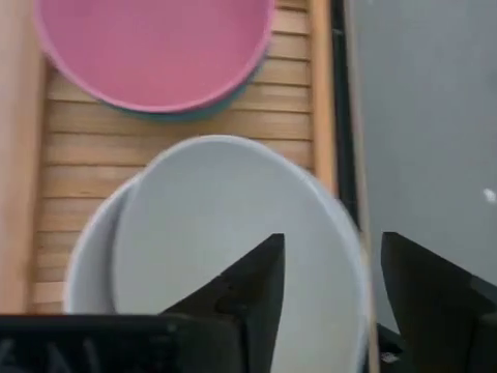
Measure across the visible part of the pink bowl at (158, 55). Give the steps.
True size ≈ 13.2 cm
Edges: (50, 56), (262, 56)
Size in the image = 262 - 50 = 212 px
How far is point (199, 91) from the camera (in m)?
0.233
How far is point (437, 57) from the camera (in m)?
1.355
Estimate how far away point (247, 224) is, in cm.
21.2
